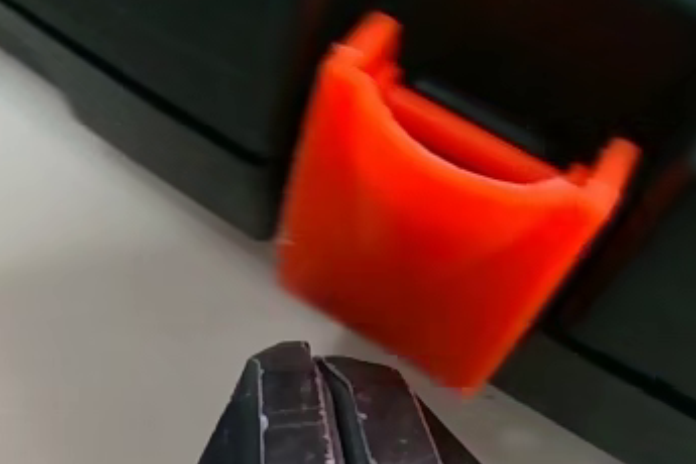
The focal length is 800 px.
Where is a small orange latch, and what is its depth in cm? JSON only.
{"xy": [446, 241], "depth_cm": 7.0}
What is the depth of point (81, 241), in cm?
12.0
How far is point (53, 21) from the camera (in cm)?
9.6
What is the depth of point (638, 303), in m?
0.076
